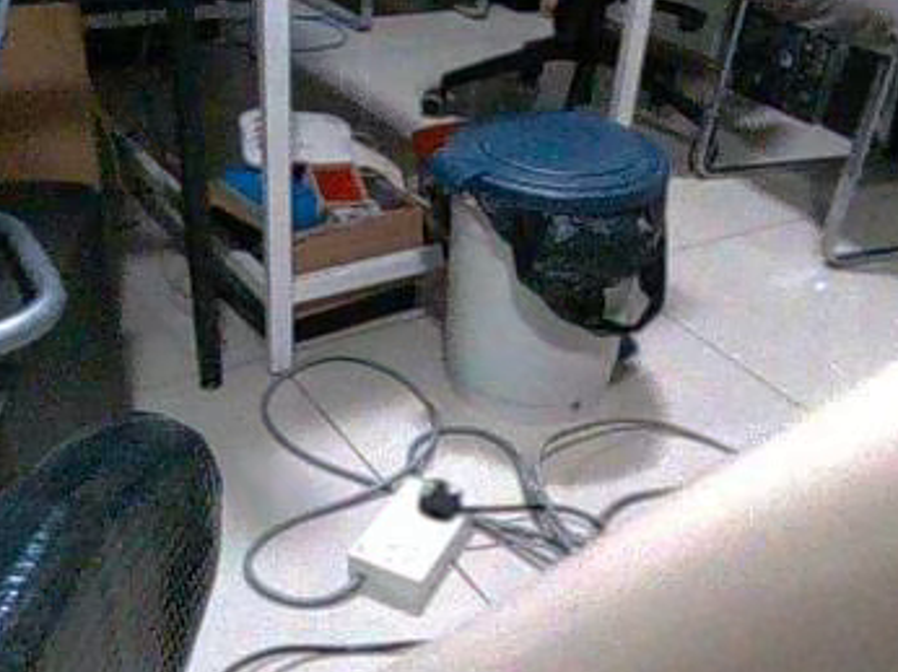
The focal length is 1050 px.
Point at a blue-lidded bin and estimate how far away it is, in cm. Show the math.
Position in the image: (559, 193)
Endpoints: (450, 269), (663, 256)
Span in the image = √((663 - 450)² + (269 - 256)²) = 213 px
Real span ≈ 23.6 cm
Distance from the camera = focal length × real span / span in the image = 1050 × 23.6 / 213 = 116.3 cm
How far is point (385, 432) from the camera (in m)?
1.168
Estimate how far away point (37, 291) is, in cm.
74.9
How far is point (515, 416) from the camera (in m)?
1.222
